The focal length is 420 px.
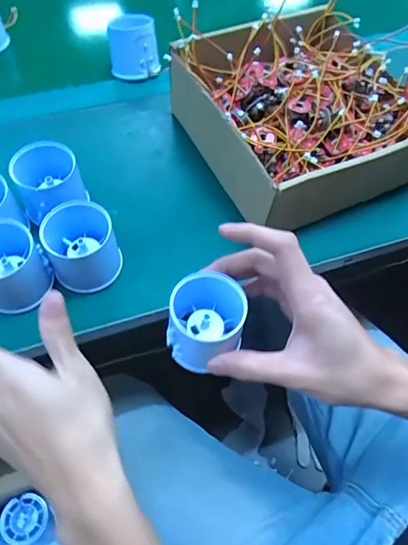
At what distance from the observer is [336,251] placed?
0.368m

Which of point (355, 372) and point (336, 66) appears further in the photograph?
point (336, 66)

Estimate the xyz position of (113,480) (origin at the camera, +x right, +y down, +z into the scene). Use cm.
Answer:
(-5.2, 12.0, 24.0)

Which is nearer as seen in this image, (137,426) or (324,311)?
(324,311)

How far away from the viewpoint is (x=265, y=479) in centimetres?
45.1

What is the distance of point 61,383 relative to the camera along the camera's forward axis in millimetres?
252

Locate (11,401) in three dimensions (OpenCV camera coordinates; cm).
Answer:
(-11.3, 7.5, 24.3)

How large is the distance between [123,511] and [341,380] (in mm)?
150

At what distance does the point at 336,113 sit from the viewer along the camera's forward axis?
1.173 ft

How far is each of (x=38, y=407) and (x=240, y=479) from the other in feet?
0.903

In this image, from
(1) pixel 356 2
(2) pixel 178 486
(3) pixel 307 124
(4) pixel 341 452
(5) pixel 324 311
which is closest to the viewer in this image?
(5) pixel 324 311

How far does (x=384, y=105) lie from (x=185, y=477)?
403 mm

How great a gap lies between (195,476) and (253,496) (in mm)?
62

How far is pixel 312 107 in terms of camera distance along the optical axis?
36.6 cm

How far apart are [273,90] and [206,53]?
0.073 metres

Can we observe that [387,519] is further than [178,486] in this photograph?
No

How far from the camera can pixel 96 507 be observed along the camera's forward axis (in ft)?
0.758

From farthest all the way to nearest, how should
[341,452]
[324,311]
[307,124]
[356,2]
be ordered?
[356,2]
[341,452]
[307,124]
[324,311]

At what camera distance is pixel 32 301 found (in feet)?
1.068

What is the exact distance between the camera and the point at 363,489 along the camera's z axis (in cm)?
40.7

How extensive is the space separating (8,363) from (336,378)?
0.200m

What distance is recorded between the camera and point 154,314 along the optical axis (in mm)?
329

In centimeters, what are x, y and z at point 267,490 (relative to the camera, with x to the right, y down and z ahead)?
(6.6, 22.6, 43.1)
